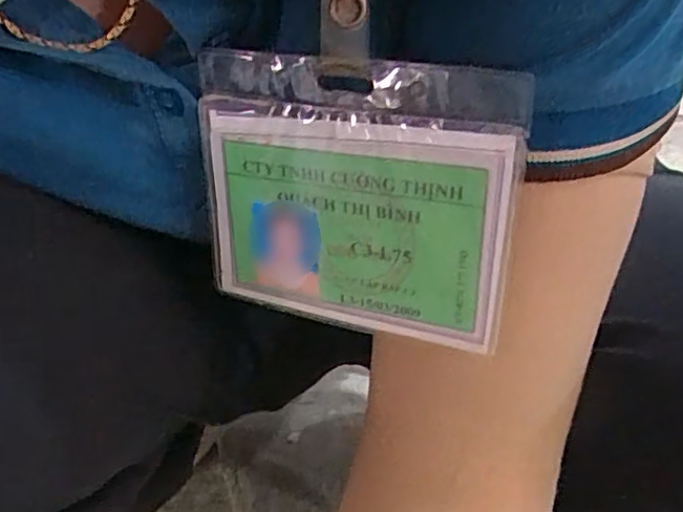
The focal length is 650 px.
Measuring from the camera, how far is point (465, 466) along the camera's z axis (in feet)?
0.684

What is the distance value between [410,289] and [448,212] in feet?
0.091

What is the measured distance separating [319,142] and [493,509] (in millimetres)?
126

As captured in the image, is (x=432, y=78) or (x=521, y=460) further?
(x=521, y=460)

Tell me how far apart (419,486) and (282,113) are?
0.126 metres

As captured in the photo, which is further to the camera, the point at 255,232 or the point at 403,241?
the point at 255,232

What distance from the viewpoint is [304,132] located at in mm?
190

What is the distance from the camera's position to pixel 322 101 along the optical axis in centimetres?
18.4

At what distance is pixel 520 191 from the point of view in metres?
0.173

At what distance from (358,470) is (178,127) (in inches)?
5.52

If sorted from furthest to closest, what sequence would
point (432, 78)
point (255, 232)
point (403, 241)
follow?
point (255, 232), point (403, 241), point (432, 78)

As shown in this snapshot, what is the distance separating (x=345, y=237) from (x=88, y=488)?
0.123 m

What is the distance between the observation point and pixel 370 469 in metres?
0.234

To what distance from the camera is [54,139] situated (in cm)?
21.1

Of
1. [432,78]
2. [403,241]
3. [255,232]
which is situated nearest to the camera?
[432,78]

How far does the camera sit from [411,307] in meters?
0.198

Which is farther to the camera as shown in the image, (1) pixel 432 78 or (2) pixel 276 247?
(2) pixel 276 247

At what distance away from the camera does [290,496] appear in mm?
529

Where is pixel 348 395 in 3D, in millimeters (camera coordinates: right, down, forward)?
(7, 138, 645)

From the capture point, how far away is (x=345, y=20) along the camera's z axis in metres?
0.170

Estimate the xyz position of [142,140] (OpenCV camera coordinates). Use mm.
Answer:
(-66, -38, 215)

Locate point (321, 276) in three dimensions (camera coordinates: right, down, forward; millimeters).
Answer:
(-6, 6, 206)

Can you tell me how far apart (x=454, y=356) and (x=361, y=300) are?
3.5cm
